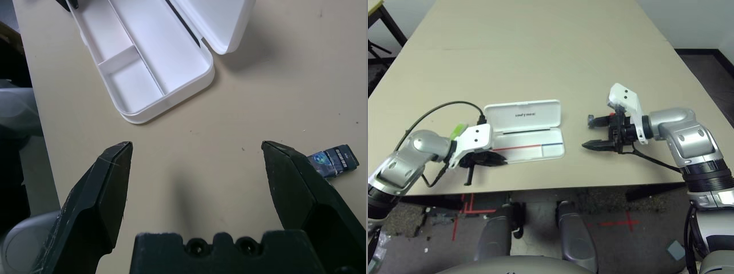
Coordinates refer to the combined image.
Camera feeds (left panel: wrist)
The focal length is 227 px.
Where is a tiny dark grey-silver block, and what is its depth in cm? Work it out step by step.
Location: (332, 160)
Opposite edges: (328, 149), (339, 175)
Size in the image = √((339 − 328)² + (175 − 149)²) = 28 px
Physical size ≈ 1.6 cm
Distance = focal length × physical size ÷ size in the image = 227 × 1.6 ÷ 28 = 13.0 cm
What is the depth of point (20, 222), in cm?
30.6
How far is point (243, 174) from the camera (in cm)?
15.3
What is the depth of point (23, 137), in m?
0.392
